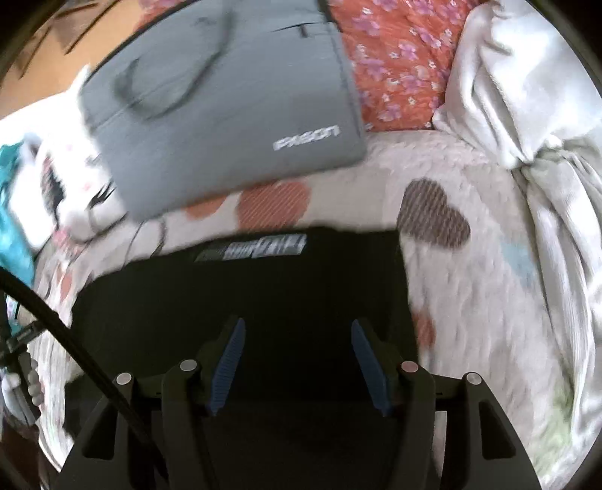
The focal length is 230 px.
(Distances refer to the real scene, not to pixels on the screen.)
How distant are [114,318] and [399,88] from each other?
515mm

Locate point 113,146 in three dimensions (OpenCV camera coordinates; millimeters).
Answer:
(-277, -169, 234)

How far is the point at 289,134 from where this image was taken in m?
0.22

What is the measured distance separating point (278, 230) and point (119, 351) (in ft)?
0.79

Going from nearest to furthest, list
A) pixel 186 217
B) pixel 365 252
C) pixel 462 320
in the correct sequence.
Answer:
pixel 462 320 < pixel 365 252 < pixel 186 217

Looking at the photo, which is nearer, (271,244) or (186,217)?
(271,244)

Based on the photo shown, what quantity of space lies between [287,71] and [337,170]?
0.418 feet

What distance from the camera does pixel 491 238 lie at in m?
0.15

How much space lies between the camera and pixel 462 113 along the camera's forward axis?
18.9cm

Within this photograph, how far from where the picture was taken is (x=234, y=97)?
0.682 feet

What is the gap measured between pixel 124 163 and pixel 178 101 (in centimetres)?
13.3

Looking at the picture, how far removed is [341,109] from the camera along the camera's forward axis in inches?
7.96

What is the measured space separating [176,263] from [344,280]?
18.8cm

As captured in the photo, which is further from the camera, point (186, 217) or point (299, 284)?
point (186, 217)

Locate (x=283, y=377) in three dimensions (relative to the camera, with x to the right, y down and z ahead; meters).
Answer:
(-0.011, 0.084, 0.150)

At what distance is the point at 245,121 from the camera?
22.2 centimetres

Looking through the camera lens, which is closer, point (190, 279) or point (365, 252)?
point (365, 252)

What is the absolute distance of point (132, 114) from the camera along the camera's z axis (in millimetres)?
209

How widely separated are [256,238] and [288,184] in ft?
0.24

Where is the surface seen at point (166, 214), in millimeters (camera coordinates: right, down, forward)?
(-194, -65, 299)

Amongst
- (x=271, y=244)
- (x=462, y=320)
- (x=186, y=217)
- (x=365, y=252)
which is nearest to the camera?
(x=462, y=320)

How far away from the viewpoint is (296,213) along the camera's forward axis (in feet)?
0.74

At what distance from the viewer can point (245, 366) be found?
16.2 centimetres
